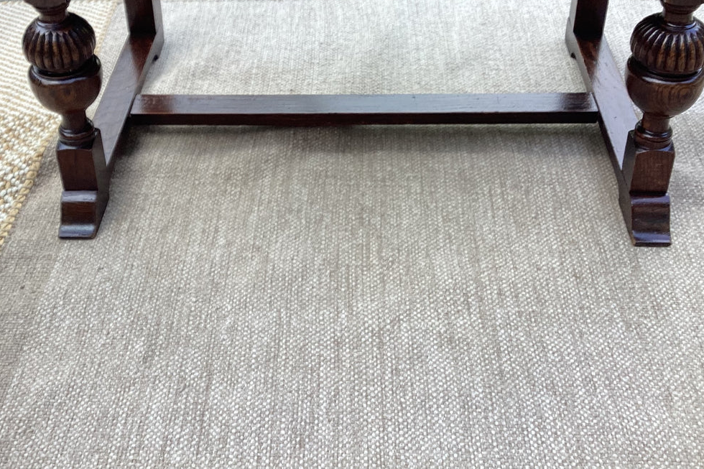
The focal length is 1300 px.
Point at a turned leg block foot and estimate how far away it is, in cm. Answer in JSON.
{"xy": [660, 100], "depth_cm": 148.2}
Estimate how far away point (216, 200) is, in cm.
165.1
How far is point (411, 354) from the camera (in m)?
1.42
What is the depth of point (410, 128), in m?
1.78
